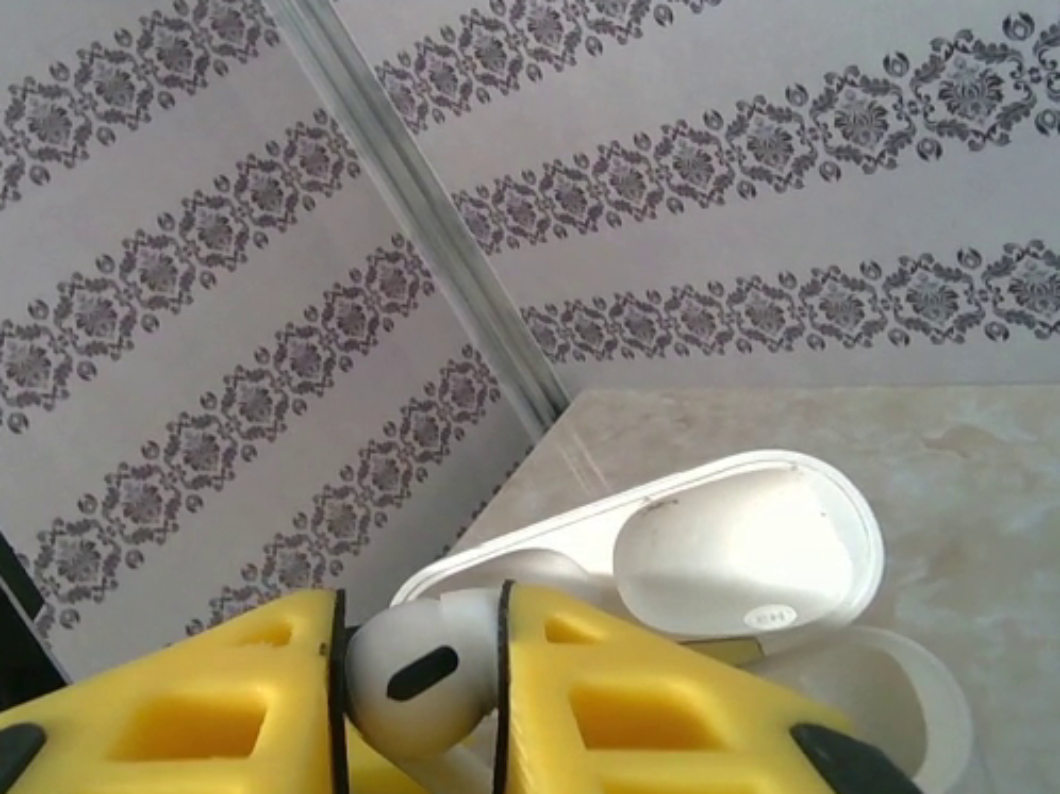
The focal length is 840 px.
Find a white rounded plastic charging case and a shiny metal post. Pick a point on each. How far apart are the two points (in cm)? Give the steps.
White rounded plastic charging case: at (737, 550), depth ≈ 9.7 cm
Shiny metal post: at (356, 120), depth ≈ 76.4 cm
Gap in the image plane ≈ 22.8 cm
Depth gap = 76.4 − 9.7 = 66.7 cm
Total distance = √(gap in the image plane² + depth gap²) = √(22.8² + 66.7²) = 70.5 cm
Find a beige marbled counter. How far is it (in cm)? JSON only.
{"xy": [992, 441], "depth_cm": 50.9}
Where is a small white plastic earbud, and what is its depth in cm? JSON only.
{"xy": [413, 682], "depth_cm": 8.4}
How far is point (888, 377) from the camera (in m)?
0.601
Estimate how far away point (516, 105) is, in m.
0.674
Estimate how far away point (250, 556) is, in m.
0.688
